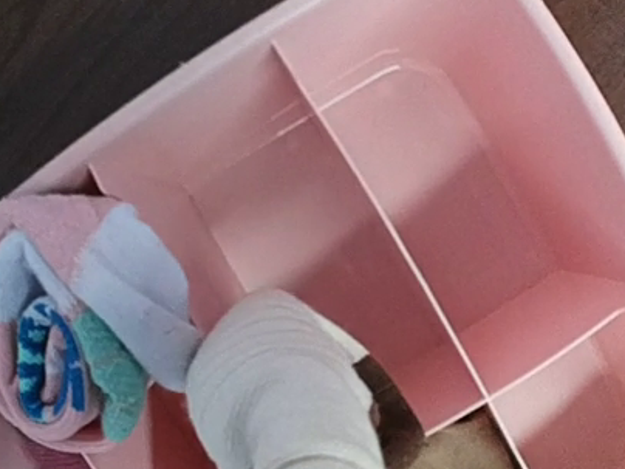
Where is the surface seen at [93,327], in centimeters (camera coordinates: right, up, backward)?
(-5.2, -2.2, -11.5)

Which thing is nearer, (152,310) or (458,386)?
(152,310)

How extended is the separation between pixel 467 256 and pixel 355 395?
12.8 centimetres

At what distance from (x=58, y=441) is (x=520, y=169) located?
0.180 m

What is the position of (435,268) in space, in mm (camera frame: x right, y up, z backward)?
(49, -14, -204)

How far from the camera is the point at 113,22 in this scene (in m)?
0.209

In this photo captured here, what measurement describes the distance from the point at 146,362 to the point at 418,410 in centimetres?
8.4

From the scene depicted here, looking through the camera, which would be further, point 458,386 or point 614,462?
point 614,462

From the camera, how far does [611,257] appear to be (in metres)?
0.146

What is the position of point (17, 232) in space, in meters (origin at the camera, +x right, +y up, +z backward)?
(-0.072, 0.000, -0.113)

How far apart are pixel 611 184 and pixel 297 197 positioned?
0.394 ft

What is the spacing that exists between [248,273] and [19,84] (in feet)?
0.468

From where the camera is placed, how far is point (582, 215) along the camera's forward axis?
0.153 m

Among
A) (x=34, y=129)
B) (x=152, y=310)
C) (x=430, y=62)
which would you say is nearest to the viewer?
(x=152, y=310)

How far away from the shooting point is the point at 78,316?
0.114 m

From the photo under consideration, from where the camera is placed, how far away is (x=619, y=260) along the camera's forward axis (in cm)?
14.2

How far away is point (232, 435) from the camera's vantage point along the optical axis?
87mm

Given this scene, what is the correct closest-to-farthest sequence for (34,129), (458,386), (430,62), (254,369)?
(254,369)
(458,386)
(430,62)
(34,129)

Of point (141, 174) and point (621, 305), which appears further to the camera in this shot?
point (141, 174)

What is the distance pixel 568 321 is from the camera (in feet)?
0.490

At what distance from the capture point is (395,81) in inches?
7.77

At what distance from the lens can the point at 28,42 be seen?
213 mm

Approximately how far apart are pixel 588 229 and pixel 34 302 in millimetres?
165
